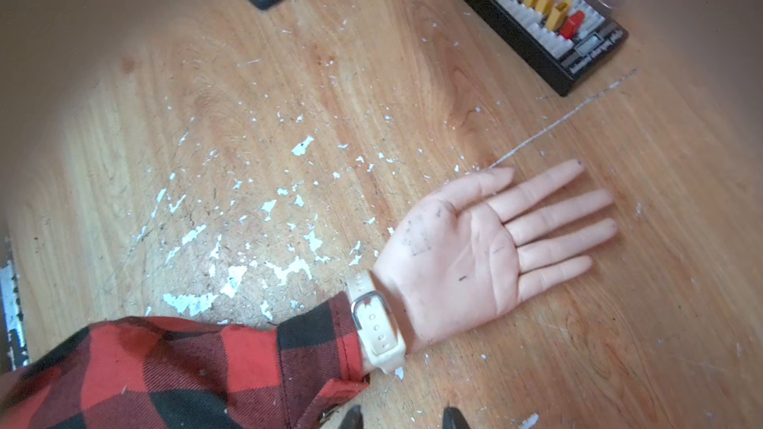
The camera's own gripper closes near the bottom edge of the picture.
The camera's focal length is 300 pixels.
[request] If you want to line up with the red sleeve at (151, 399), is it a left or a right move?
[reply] It's left for the red sleeve at (151, 399).
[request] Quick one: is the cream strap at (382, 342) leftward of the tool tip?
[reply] yes
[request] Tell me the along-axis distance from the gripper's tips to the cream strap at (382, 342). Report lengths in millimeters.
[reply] 60 mm more.
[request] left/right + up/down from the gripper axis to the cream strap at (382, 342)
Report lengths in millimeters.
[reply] Shift 11 mm to the left and 20 mm down.
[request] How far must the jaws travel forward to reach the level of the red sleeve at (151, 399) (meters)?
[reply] About 0.037 m along the axis.
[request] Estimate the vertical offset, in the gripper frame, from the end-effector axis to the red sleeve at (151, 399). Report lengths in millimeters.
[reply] The up/down move of the end effector in its own frame that lines it up with the red sleeve at (151, 399) is 34 mm down.
